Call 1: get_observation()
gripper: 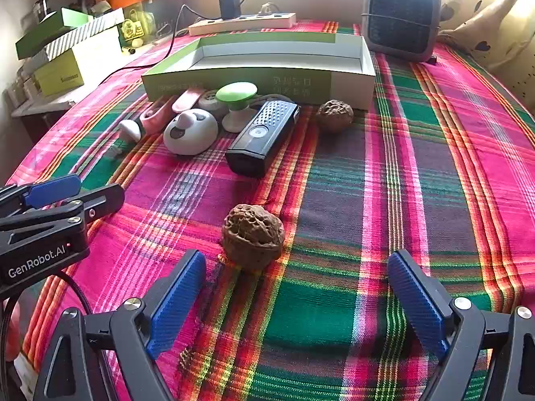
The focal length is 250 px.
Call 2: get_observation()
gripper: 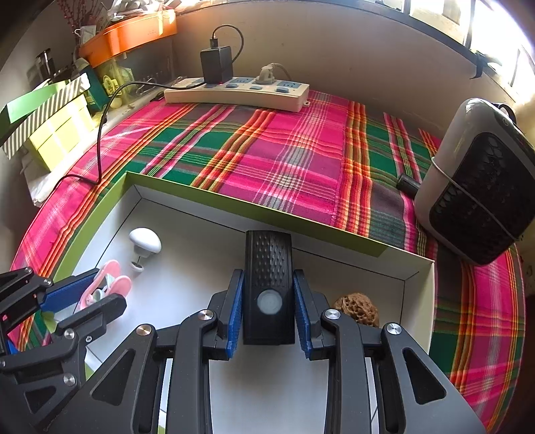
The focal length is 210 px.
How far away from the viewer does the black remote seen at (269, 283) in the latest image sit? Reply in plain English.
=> 4.2 inches or so.
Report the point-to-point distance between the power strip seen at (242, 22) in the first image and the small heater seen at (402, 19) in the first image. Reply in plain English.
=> It comes to 13.8 inches.
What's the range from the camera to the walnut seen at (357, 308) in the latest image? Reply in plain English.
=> 3.7 inches from the camera.
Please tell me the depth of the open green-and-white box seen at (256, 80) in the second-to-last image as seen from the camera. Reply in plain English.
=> The camera is 8.0 inches from the open green-and-white box seen at (256, 80) in the second-to-last image.
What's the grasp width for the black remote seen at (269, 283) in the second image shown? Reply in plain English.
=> 1.0 inches
